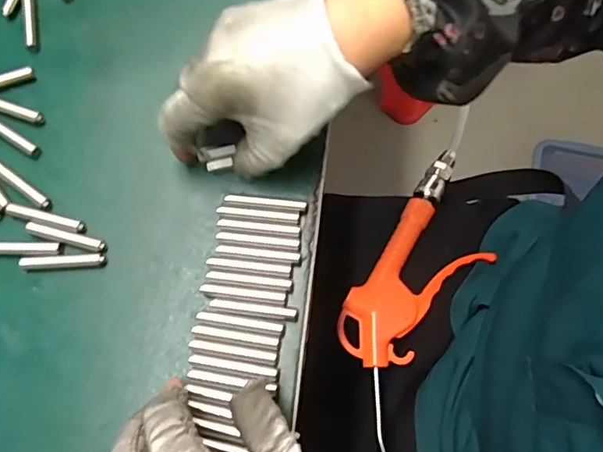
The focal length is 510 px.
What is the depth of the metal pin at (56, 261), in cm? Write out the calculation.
Endpoints: (18, 265), (106, 260)
Actual span ≈ 5.2 cm
Span in pixels = √((106 - 18)² + (265 - 260)²) = 88 px
Distance from the camera = focal length · actual span / span in pixels = 510 · 5.2 / 88 = 30.1 cm
